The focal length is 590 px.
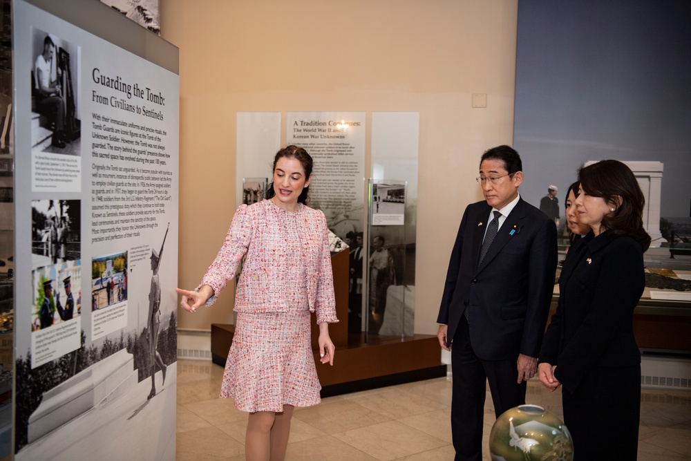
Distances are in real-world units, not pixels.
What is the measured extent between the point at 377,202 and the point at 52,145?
377 centimetres

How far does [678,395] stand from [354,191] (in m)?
3.57

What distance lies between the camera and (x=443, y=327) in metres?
3.36

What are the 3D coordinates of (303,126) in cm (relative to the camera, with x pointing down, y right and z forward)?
(-105, -42, 596)

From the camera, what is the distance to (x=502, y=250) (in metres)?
2.99

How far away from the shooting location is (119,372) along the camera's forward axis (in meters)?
2.54

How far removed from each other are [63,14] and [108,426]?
5.33 ft

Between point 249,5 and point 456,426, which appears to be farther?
point 249,5

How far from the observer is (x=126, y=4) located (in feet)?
18.7

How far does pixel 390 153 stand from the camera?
19.2 feet

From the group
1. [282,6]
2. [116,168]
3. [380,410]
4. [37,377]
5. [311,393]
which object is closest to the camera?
[37,377]

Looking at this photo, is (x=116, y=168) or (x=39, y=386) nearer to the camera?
(x=39, y=386)

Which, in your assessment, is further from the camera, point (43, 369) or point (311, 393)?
point (311, 393)

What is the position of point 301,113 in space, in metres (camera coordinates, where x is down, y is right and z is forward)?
(-1.19, -0.44, 5.96)

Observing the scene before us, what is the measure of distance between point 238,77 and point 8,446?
4094 millimetres

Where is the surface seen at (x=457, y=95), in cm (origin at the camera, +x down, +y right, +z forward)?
(-134, 110, 583)

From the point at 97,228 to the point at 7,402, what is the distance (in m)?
1.66

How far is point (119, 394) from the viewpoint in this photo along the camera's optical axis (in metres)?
2.54

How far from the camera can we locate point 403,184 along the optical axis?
562 centimetres

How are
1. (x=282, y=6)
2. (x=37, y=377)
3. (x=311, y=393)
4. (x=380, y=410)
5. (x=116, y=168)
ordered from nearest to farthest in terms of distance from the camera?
(x=37, y=377) < (x=116, y=168) < (x=311, y=393) < (x=380, y=410) < (x=282, y=6)

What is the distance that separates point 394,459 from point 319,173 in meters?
3.03

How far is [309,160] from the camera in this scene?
9.98ft

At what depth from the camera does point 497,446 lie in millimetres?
1334
